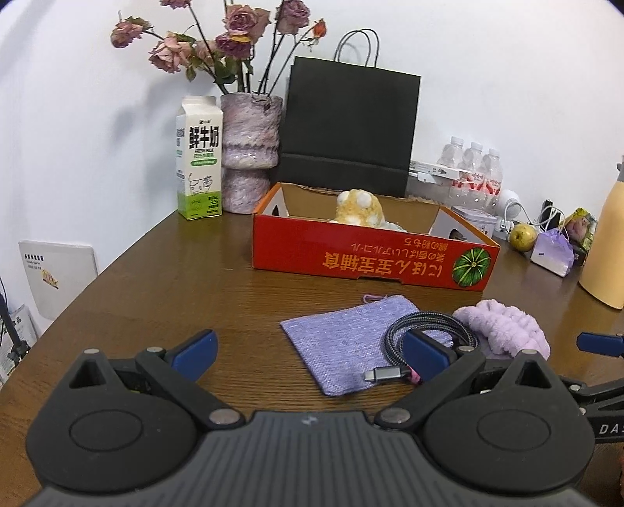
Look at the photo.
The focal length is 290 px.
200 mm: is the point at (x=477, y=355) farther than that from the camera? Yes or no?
No
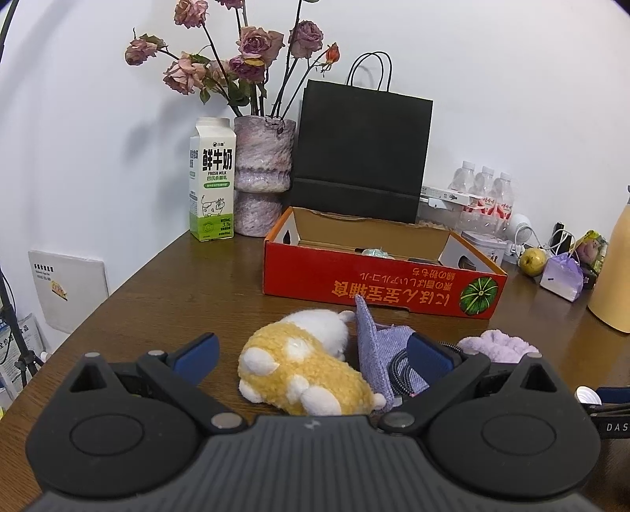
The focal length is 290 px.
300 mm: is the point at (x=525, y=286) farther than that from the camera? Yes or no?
Yes
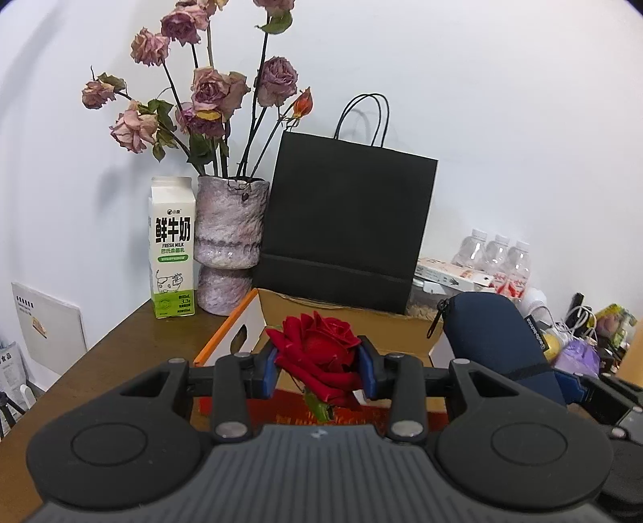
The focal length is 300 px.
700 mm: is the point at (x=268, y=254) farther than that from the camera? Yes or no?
No
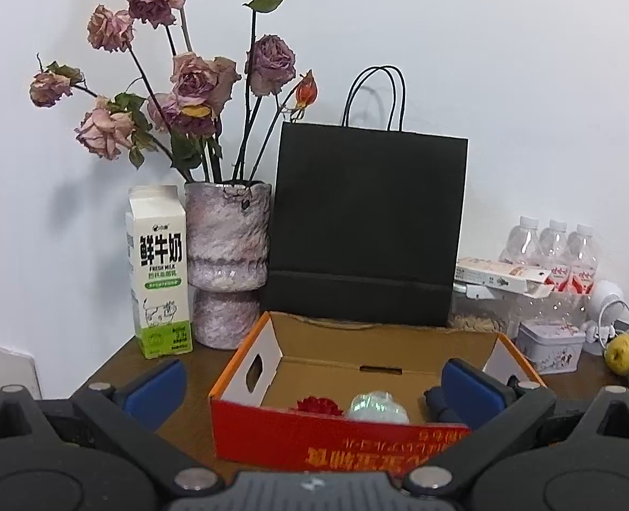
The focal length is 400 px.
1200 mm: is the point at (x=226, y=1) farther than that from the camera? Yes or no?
No
